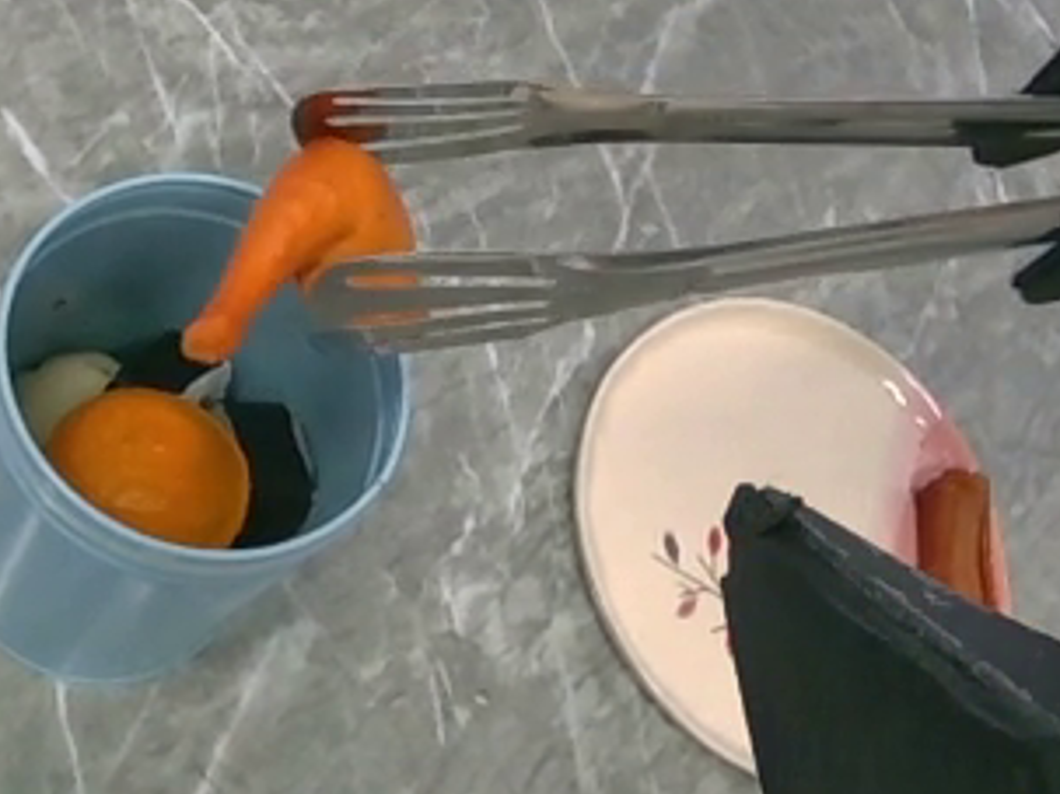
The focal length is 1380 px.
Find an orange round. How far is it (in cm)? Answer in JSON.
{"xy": [145, 452], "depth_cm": 37.6}
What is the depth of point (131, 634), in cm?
39.7
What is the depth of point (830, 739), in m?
0.11
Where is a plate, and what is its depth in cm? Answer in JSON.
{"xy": [732, 393], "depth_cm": 58.5}
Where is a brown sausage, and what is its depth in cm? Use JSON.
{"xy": [960, 498], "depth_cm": 58.4}
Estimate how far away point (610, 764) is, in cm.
50.6
